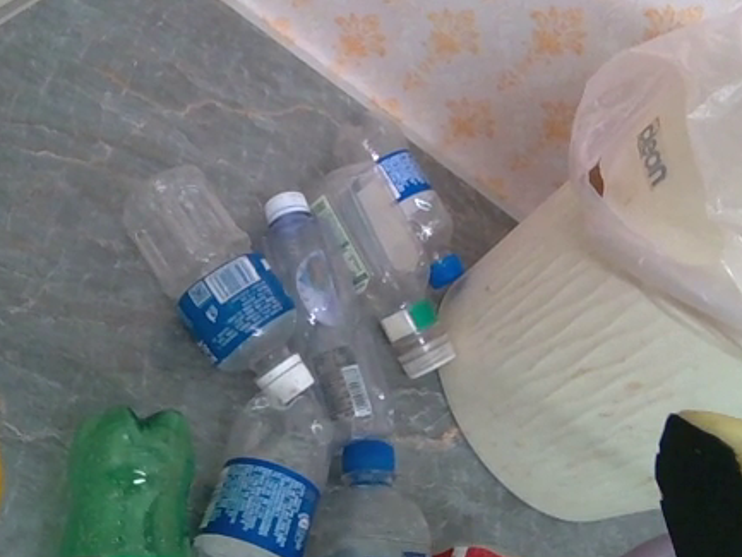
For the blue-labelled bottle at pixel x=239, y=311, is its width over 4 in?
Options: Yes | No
No
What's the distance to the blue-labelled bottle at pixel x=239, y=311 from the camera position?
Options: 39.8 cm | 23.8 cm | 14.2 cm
39.8 cm
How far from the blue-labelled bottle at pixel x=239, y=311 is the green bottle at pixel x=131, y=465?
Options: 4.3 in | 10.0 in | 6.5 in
4.3 in
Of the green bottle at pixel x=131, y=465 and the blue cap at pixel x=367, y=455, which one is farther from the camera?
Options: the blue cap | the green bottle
the blue cap
